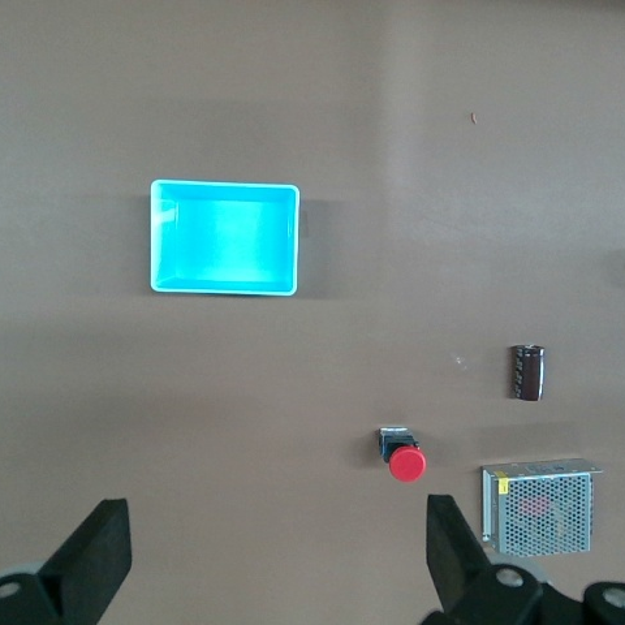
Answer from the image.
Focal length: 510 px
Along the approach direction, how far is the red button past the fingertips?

Looks like 13.9 in.

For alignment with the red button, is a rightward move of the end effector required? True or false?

True.

